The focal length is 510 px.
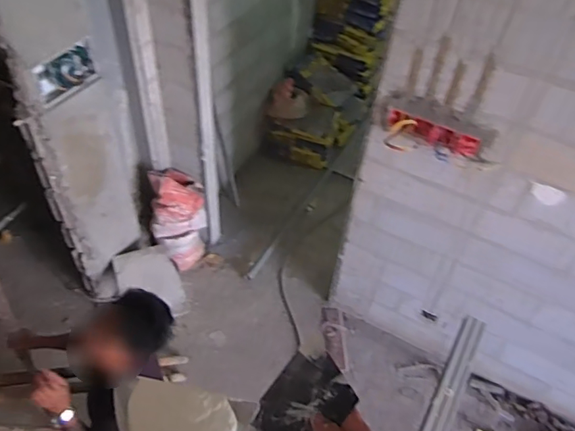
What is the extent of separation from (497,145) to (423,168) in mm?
352

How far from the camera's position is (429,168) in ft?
8.07

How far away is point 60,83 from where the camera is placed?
247.0 centimetres

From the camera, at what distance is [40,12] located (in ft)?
7.15

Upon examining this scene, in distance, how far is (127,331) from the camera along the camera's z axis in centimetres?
153.4

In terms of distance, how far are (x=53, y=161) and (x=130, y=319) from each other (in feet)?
4.48

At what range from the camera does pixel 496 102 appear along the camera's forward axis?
6.962ft

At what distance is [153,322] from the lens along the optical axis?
1.57 m

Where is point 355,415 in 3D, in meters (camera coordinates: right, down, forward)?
(0.078, 0.230, 0.571)

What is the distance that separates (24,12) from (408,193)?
6.161 ft

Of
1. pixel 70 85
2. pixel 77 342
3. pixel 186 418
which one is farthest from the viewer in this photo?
pixel 70 85

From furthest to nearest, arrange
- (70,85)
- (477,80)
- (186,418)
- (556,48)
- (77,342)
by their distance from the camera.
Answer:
(70,85), (477,80), (556,48), (77,342), (186,418)

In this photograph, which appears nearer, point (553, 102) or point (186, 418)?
point (186, 418)

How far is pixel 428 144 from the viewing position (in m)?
2.36

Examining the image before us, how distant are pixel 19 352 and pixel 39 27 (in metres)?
1.35

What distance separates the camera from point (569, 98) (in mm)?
1985

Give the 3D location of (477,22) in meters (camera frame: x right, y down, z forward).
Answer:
(0.688, -0.691, 1.974)

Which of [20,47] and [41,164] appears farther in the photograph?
[41,164]

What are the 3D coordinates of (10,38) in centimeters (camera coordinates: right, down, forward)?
(-112.6, -70.9, 211.7)

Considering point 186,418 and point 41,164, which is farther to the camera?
point 41,164

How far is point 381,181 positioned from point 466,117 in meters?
0.56

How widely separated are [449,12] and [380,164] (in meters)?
0.77

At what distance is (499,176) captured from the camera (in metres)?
2.33
